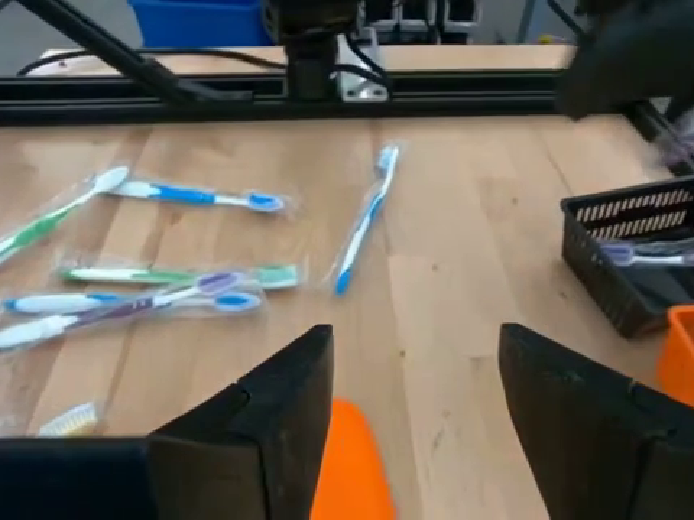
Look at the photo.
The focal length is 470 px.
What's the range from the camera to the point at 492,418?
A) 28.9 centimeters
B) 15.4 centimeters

A) 28.9 centimeters

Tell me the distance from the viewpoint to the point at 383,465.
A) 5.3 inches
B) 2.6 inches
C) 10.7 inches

C) 10.7 inches

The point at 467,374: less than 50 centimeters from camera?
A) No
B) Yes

B) Yes

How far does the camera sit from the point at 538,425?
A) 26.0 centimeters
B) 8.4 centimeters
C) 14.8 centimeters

B) 8.4 centimeters

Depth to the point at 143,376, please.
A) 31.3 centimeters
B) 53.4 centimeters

A) 31.3 centimeters

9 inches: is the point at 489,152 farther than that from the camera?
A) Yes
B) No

A) Yes

